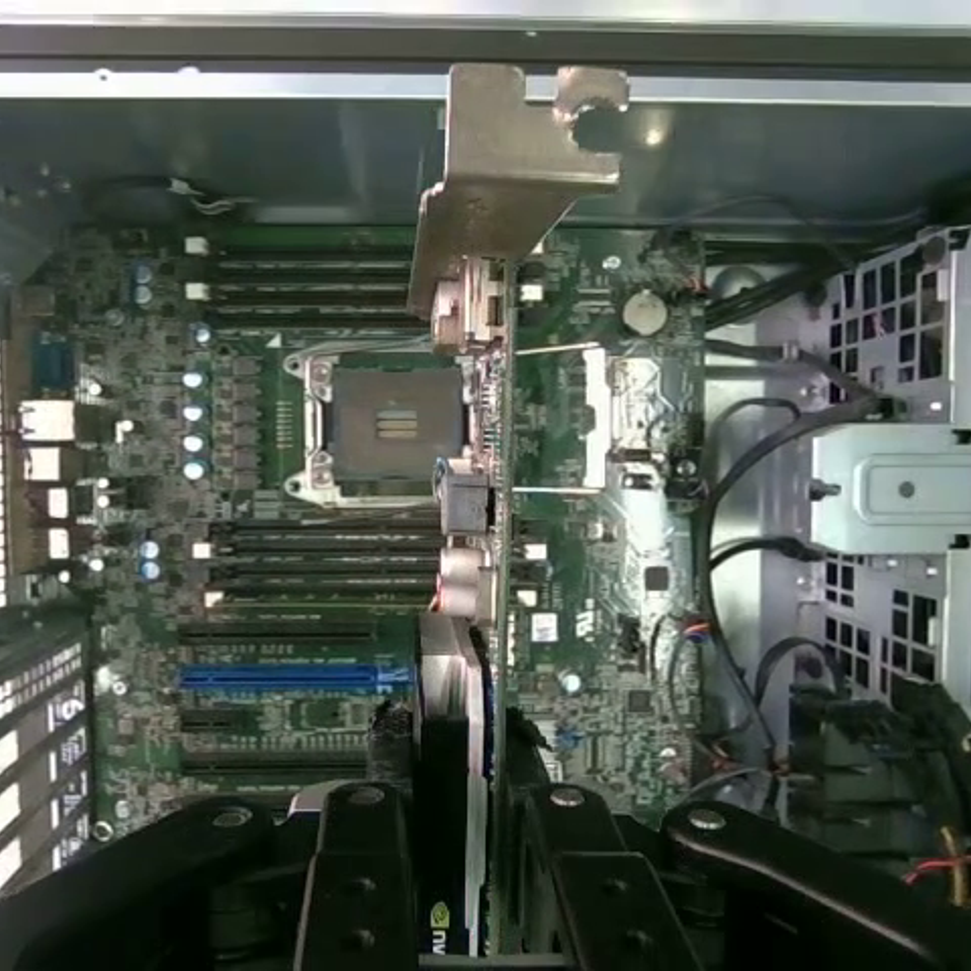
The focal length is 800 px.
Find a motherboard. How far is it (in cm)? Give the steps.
Pixel: (247, 531)
Opposite edges: (23, 530), (686, 530)
Span in pixels = 686 − 23 = 663 px
Real span ≈ 30.1 cm
Distance = focal length × real span ÷ span in pixels = 800 × 30.1 ÷ 663 = 36.3 cm
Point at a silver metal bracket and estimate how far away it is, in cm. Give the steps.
Pixel: (899, 486)
Opposite edges: (928, 425), (928, 553)
Span in pixels = 553 − 425 = 128 px
Real span ≈ 4.8 cm
Distance = focal length × real span ÷ span in pixels = 800 × 4.8 ÷ 128 = 30.0 cm
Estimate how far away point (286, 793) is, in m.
0.372
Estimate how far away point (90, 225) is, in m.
0.356
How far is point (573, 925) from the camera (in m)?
0.076
